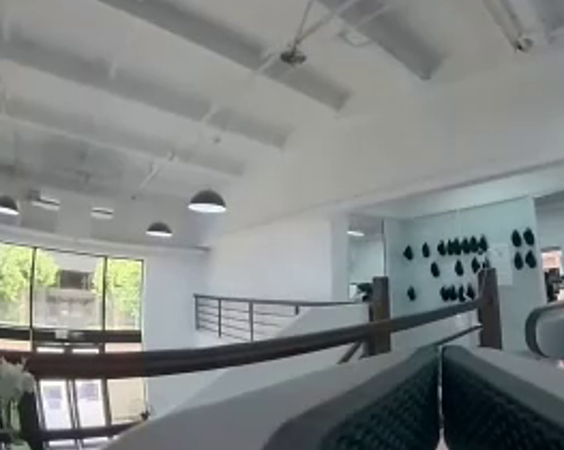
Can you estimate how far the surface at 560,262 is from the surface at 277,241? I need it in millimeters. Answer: approximately 5891 mm
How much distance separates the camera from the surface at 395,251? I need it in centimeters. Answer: approximately 573.4 cm
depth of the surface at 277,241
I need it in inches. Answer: approximately 230.4 in
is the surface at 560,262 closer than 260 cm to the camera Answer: no
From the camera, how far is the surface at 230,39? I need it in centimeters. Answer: approximately 358.0 cm
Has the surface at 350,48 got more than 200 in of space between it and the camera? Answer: no
